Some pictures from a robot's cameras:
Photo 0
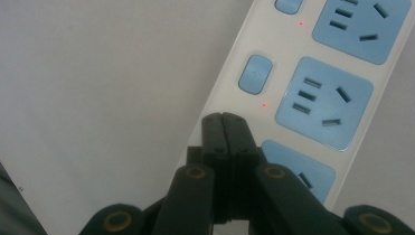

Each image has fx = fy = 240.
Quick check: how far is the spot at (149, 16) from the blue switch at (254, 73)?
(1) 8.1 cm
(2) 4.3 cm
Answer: 1
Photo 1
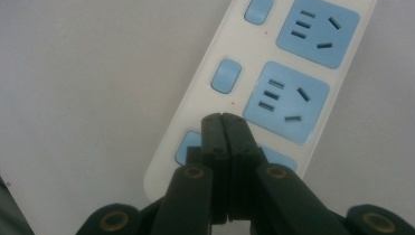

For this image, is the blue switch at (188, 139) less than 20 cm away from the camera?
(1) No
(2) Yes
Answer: 2
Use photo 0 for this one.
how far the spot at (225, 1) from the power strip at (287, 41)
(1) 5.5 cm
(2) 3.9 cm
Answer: 1
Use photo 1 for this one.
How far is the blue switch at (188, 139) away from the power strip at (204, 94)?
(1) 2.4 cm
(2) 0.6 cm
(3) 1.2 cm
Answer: 1
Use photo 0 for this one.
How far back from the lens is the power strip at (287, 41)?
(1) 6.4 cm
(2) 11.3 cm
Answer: 2
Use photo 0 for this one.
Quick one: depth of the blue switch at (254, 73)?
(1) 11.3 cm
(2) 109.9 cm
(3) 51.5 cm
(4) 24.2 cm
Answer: 1
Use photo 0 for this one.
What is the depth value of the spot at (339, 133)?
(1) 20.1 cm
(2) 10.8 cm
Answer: 2
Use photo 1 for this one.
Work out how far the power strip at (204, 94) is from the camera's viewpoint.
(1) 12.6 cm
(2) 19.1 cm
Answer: 1
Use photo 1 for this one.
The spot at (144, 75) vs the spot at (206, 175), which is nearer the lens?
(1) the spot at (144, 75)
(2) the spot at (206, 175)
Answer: 2
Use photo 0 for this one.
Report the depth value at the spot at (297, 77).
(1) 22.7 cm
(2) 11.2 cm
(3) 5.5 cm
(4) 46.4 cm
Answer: 2
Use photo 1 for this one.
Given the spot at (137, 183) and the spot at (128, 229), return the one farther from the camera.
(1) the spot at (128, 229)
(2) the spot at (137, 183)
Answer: 2
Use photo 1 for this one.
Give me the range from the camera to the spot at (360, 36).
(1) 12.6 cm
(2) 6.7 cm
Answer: 1
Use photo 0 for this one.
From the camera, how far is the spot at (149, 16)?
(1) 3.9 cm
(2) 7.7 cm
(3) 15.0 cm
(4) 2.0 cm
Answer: 3
